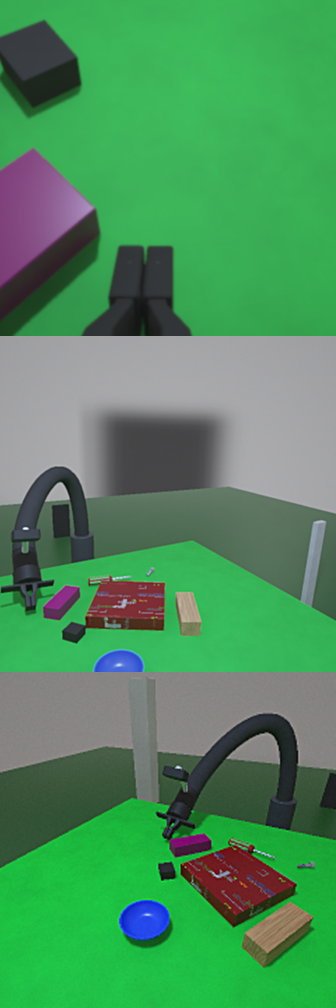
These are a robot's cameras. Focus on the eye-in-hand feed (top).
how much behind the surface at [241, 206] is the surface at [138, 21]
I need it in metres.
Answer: 0.064 m
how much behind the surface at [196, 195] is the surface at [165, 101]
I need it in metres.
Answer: 0.030 m
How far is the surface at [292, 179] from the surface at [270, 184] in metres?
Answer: 0.014 m
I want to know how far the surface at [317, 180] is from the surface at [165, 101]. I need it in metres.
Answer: 0.099 m
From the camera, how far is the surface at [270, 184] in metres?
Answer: 0.198 m
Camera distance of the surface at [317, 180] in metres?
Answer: 0.202 m
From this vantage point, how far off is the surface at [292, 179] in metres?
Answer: 0.201 m
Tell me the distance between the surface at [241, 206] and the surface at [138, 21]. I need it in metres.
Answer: 0.149 m
